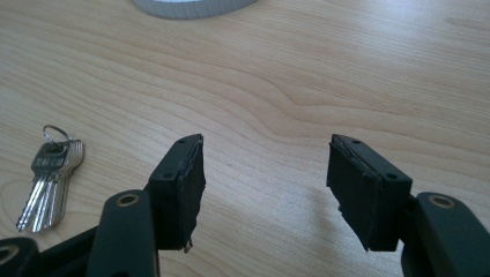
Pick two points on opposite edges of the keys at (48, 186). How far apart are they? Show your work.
Real size: about 6.4 cm
Edge pixels: (34, 232), (66, 133)
Size in pixels = sqrt((66 - 34)^2 + (232 - 133)^2) = 104 px
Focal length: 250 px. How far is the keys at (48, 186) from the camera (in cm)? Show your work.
Depth = focal length * real size / size in pixels = 250 * 6.4 / 104 = 15.4 cm
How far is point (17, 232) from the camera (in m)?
0.139
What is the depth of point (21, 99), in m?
0.193
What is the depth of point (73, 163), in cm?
14.9
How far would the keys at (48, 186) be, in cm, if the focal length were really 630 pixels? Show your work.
Depth = focal length * real size / size in pixels = 630 * 6.4 / 104 = 38.8 cm
